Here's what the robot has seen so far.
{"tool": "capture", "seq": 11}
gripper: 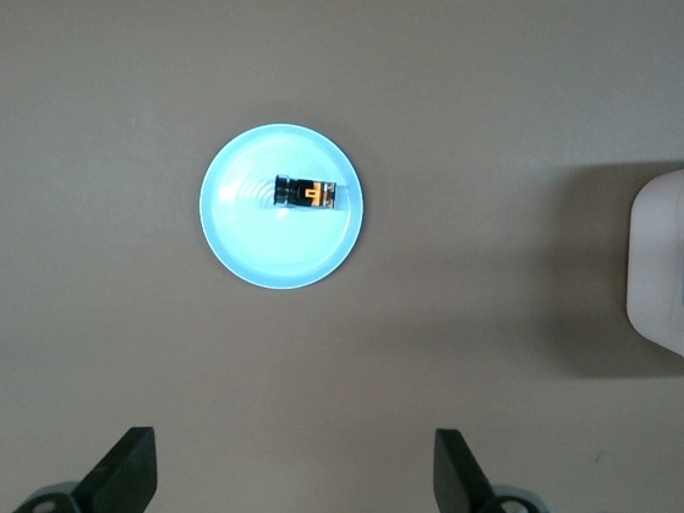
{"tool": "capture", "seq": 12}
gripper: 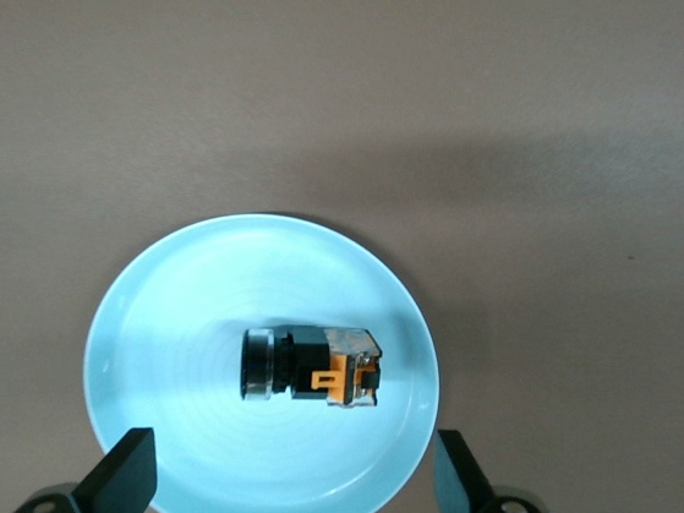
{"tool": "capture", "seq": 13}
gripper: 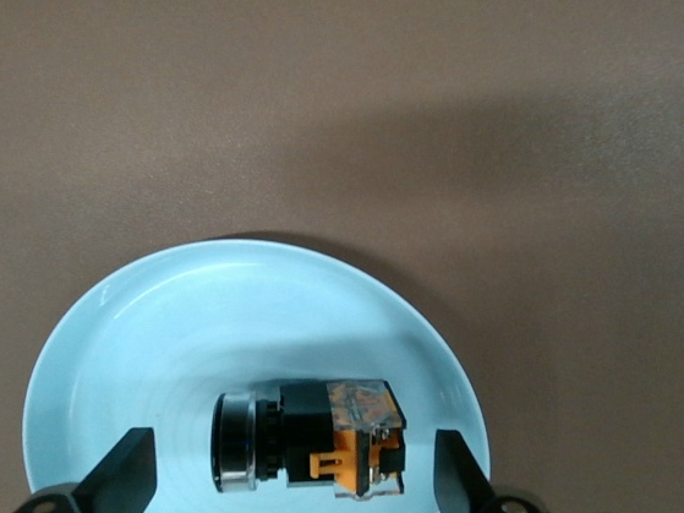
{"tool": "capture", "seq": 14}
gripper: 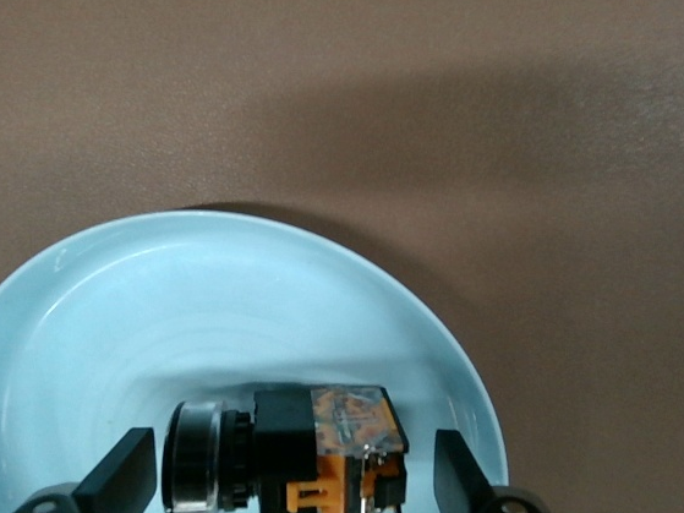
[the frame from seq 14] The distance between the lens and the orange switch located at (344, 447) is 12.7cm.
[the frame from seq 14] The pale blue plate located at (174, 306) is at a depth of 15.1cm.
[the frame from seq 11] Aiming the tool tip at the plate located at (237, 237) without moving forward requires 9.3cm to the left and 7.3cm up.
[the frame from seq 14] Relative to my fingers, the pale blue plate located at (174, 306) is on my left.
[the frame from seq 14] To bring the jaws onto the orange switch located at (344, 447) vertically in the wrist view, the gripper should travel 1.9cm up.
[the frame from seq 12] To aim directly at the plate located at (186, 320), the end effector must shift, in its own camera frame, up.
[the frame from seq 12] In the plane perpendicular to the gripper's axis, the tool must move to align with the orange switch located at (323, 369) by 1.0cm to the right and 1.4cm up.
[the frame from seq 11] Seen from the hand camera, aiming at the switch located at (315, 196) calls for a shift up.
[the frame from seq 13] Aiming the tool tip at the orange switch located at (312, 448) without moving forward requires 0.6cm to the right and 0.5cm up.
